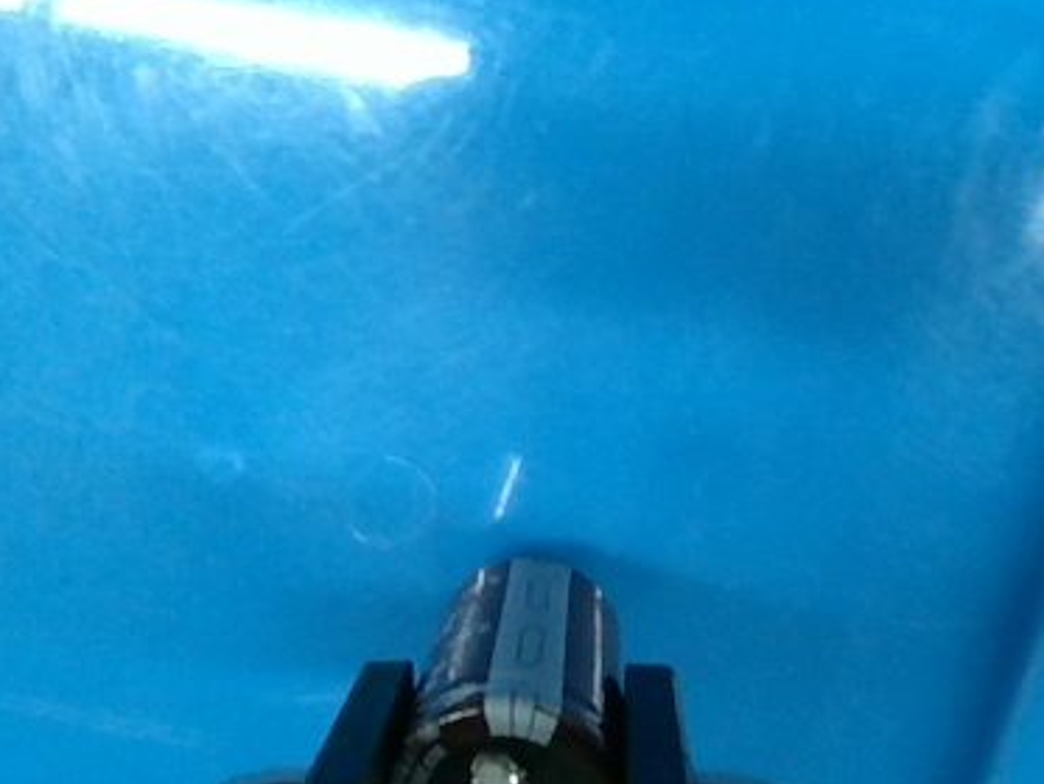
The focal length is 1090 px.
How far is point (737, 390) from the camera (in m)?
0.178
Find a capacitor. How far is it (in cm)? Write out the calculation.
Pixel: (508, 777)
Edges: (408, 738), (615, 732)
Apparent span = √((615 - 408)² + (738 - 732)²) = 207 px
True span ≈ 2.6 cm
Depth = focal length × true span / apparent span = 1090 × 2.6 / 207 = 13.7 cm
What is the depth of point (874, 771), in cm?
19.3
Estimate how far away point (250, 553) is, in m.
0.186
